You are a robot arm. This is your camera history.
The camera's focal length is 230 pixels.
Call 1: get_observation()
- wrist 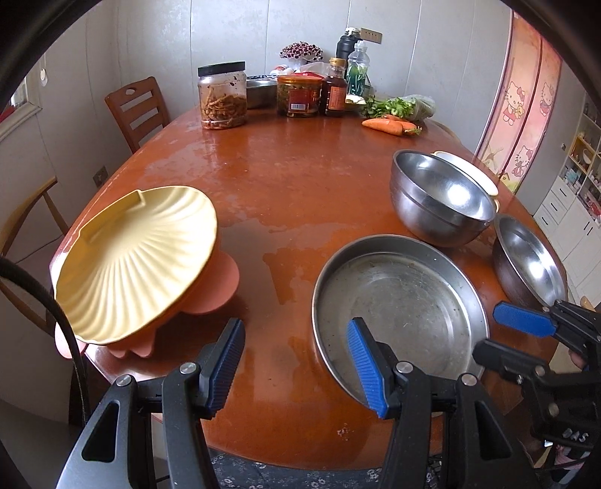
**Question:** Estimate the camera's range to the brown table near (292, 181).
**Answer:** 26 centimeters.

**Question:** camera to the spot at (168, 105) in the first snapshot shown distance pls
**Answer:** 92 centimeters.

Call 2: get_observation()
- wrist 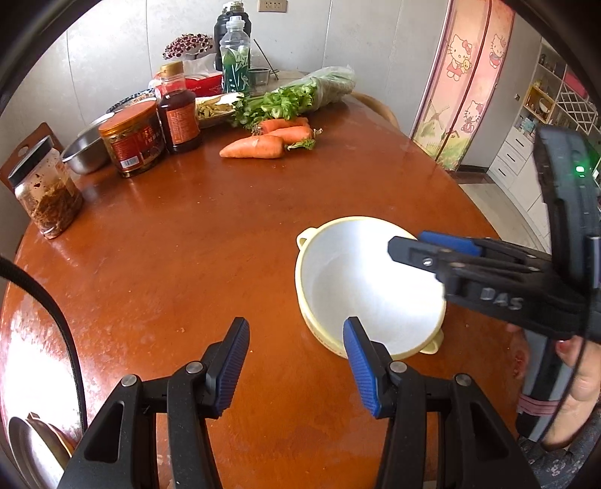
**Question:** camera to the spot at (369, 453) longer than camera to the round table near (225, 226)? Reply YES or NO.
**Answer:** NO.

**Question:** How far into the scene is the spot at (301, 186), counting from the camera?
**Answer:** 27 centimeters.

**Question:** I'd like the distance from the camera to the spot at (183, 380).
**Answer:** 7 centimeters.

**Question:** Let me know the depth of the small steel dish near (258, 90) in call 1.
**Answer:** 43 centimeters.

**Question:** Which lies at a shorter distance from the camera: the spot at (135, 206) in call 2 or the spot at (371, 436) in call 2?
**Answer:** The spot at (371, 436) in call 2.

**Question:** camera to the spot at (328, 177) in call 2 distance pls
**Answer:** 28 centimeters.

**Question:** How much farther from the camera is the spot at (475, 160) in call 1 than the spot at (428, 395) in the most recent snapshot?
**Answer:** 38 centimeters.

